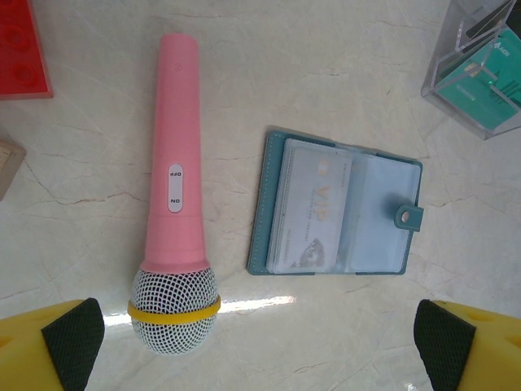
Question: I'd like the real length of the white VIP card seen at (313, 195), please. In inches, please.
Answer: I'd put the white VIP card seen at (313, 195) at 3.8 in.

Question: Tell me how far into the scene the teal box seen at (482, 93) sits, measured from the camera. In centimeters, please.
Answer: About 27.6 cm from the camera.

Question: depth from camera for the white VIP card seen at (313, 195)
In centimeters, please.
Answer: Roughly 23.8 cm.

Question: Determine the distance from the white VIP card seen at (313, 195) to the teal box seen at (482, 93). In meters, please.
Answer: About 0.183 m.

